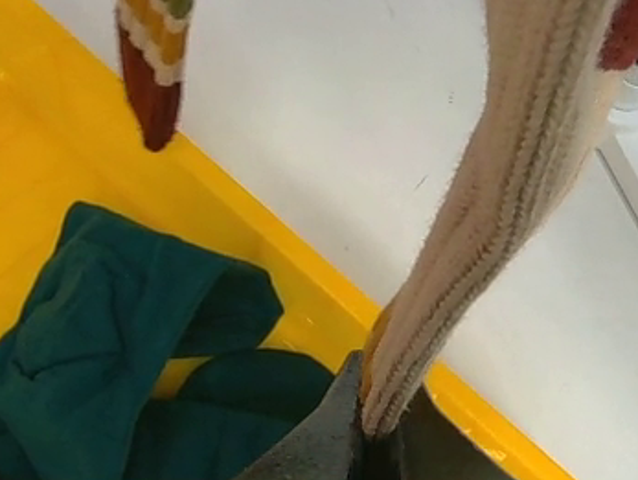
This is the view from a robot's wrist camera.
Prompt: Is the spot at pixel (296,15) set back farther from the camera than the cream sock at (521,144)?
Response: Yes.

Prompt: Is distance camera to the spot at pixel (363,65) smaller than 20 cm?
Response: No.

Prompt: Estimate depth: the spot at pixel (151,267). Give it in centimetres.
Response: 29.0 cm.

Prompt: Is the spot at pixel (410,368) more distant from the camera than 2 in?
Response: Yes.

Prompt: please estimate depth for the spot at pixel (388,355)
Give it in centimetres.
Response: 9.6 cm.

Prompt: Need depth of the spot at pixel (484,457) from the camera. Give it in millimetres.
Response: 88 mm.

